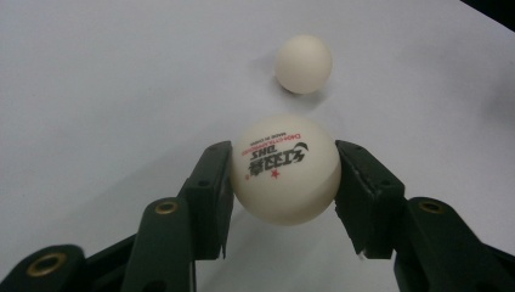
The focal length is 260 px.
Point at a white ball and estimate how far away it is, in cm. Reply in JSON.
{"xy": [286, 168], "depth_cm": 7.2}
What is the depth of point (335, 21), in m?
0.267
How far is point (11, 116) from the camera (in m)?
0.142
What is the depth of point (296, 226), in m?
0.144
